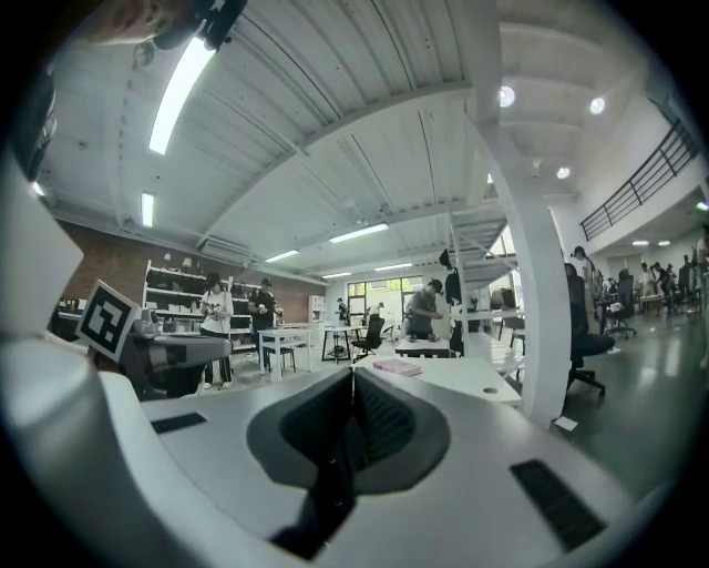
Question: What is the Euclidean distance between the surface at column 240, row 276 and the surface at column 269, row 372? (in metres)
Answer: The distance is about 3.07 m.

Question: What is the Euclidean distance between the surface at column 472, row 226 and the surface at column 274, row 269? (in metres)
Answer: The distance is about 5.15 m.

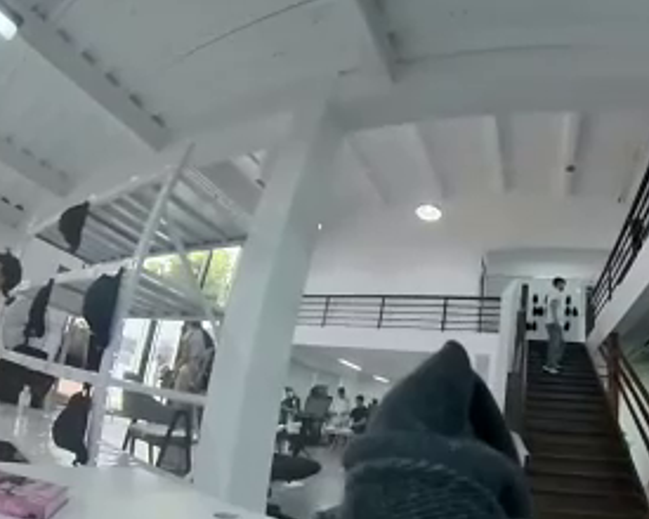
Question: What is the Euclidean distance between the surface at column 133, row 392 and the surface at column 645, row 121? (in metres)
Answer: The distance is about 7.17 m.

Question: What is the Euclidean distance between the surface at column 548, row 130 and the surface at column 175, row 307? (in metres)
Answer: The distance is about 6.41 m.

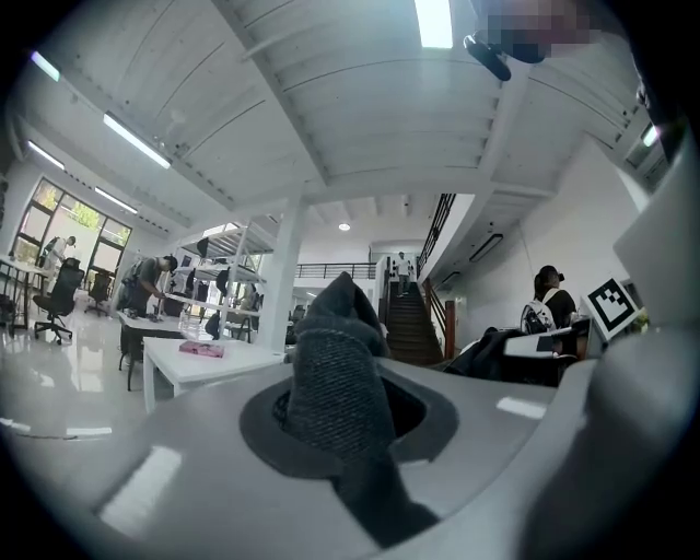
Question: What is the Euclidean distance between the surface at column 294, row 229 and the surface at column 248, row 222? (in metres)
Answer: The distance is about 0.56 m.

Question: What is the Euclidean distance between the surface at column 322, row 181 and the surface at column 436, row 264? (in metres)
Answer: The distance is about 3.53 m.

